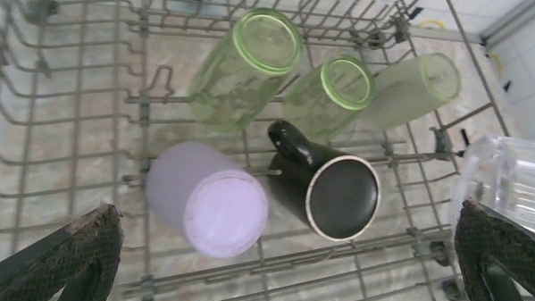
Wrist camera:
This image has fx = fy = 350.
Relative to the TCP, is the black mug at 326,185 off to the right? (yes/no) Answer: Yes.
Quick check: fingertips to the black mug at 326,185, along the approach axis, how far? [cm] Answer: 17 centimetres or so.
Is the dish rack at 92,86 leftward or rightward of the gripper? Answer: Left for the dish rack at 92,86.
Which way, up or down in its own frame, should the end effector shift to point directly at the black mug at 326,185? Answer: To aim directly at the black mug at 326,185, the end effector must shift, in its own frame, down.
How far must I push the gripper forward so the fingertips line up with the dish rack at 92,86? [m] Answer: 0.29 metres more.
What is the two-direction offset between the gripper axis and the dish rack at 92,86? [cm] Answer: It's 22 centimetres to the left and 9 centimetres down in the gripper's frame.
